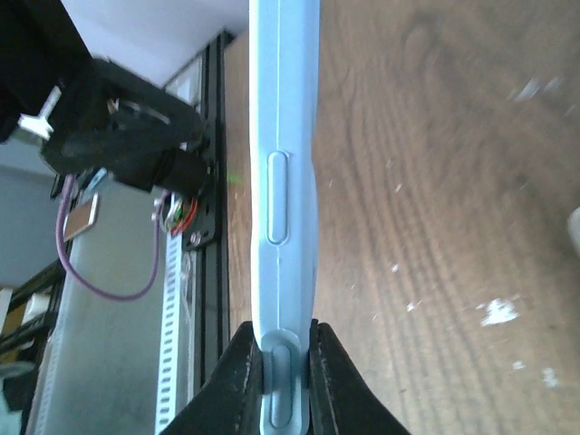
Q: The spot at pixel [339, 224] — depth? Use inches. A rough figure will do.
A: 13
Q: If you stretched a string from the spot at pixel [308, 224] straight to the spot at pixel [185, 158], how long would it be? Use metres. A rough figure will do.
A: 0.41
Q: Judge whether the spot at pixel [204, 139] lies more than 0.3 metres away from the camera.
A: Yes.
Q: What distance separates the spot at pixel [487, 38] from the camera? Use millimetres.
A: 291
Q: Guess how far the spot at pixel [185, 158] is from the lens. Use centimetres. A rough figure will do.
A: 45
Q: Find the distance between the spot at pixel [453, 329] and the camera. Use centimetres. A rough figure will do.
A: 24
